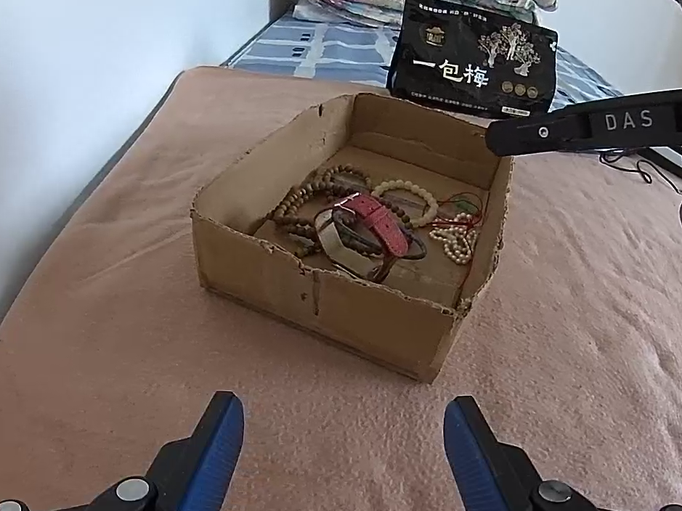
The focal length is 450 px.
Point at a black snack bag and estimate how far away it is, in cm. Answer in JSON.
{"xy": [465, 59], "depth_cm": 53.6}
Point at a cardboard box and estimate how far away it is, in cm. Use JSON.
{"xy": [404, 321], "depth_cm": 22.2}
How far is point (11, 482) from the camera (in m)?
0.175
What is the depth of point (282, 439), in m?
0.221
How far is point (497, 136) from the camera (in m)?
0.208
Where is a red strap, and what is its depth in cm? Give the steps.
Position in the image: (372, 213)
Edges: (348, 196), (407, 248)
Apparent size = √((407 - 348)² + (248 - 196)²) = 79 px
Physical size ≈ 4.7 cm
Depth = focal length × physical size / apparent size = 450 × 4.7 / 79 = 26.8 cm
